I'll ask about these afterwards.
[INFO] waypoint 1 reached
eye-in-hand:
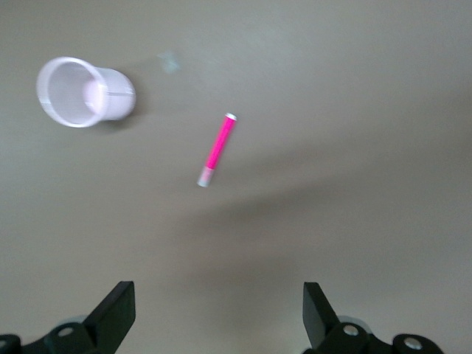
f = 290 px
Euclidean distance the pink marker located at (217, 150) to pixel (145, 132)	0.13 meters.
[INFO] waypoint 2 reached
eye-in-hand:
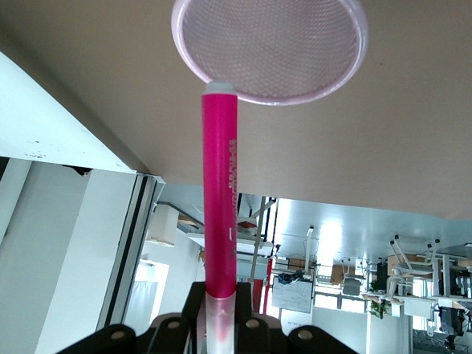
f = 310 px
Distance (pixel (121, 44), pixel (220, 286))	0.25 meters.
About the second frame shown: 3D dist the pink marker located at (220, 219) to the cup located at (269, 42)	0.11 meters.
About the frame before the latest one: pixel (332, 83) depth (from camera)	0.44 meters.
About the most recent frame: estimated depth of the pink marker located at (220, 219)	0.13 meters.
